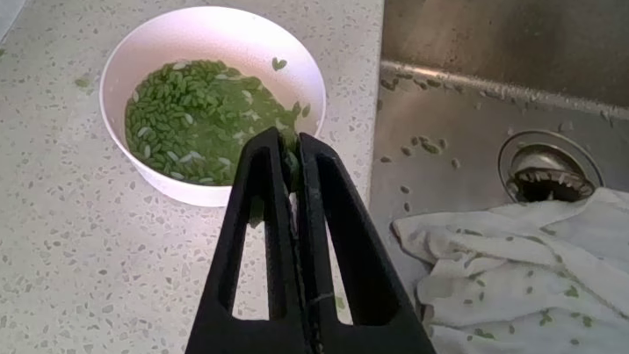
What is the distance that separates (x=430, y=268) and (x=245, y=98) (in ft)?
0.978

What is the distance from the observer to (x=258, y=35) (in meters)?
0.351

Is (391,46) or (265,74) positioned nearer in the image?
(265,74)

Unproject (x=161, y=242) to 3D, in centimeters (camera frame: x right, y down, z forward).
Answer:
(-9.0, 3.8, 32.3)

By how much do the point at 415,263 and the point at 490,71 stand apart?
27.5cm

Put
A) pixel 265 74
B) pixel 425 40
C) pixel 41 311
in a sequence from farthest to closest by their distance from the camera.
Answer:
pixel 425 40, pixel 265 74, pixel 41 311

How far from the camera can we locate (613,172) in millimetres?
687

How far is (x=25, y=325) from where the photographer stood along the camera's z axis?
0.286 m

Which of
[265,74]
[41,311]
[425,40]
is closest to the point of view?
[41,311]

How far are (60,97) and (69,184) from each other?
0.216ft

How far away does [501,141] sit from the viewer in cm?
67.9

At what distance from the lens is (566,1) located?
2.054 feet

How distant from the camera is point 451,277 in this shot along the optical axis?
55.6 centimetres

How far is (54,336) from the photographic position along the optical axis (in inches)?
11.26

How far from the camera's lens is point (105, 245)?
315 mm

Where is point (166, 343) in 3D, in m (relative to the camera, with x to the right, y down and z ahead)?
(-0.080, 0.089, 0.296)

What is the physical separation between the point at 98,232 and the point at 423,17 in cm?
45.8

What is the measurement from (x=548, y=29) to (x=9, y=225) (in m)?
0.587

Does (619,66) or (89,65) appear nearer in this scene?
(89,65)

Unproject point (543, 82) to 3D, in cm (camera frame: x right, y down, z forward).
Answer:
(26.8, -11.3, 71.4)

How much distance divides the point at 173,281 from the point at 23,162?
12.1 centimetres

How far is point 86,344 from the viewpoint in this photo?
287 mm

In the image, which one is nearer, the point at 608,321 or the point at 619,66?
the point at 608,321
